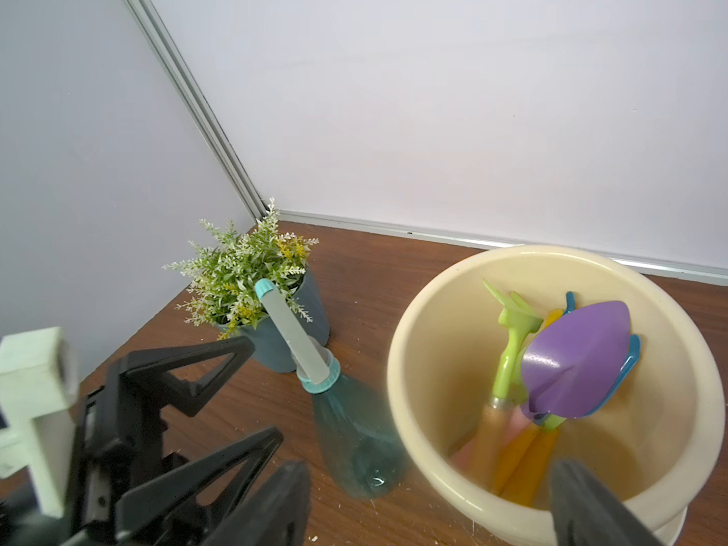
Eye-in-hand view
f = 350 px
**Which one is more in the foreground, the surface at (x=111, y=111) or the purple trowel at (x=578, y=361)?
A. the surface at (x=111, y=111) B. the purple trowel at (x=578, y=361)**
B

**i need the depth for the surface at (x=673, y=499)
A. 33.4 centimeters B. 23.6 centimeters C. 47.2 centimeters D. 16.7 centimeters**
D

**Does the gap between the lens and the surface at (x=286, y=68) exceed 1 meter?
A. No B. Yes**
A

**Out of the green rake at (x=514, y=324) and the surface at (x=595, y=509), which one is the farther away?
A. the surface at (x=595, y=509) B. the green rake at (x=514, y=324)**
B

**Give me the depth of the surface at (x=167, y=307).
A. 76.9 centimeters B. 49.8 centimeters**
A

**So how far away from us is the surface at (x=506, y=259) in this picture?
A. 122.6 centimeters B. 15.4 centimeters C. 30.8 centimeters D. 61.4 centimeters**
C

